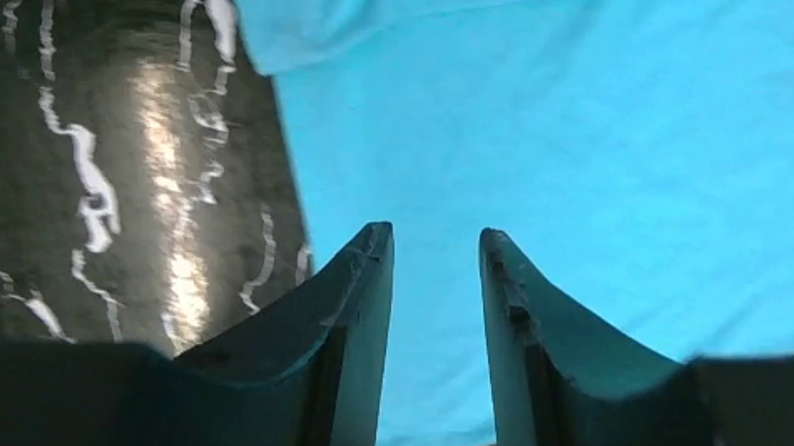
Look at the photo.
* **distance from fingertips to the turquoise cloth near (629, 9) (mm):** 171
